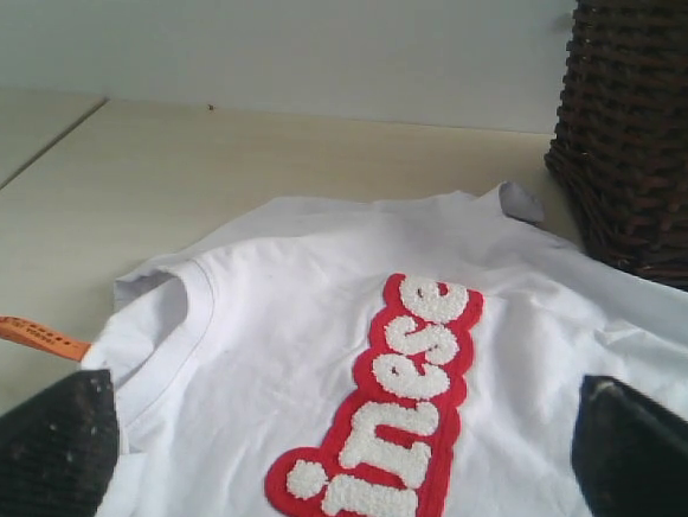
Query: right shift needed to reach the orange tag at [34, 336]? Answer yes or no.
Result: No.
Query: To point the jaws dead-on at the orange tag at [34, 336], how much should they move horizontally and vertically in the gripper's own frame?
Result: Shift 6.7 in left and 3.2 in down.
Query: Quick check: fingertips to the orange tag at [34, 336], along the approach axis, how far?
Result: 7.3 in from the fingertips.
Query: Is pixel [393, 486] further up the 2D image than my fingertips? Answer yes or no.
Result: No.
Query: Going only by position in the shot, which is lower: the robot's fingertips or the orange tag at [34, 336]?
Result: In the shot, the robot's fingertips appear lower than the orange tag at [34, 336].
